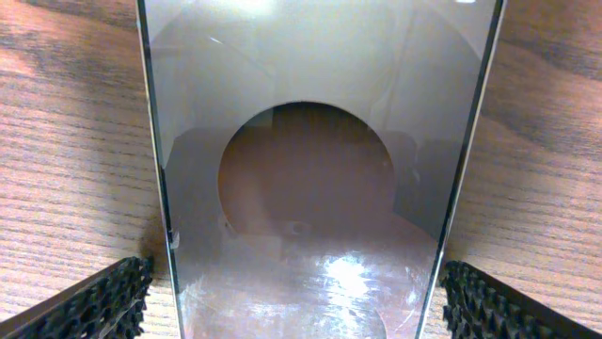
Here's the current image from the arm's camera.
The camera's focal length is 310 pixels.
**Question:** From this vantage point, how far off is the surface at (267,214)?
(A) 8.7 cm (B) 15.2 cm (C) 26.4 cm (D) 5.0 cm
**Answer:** A

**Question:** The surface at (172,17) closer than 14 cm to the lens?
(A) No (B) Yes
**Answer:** B

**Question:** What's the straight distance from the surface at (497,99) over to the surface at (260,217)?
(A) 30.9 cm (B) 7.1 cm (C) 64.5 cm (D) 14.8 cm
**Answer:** B

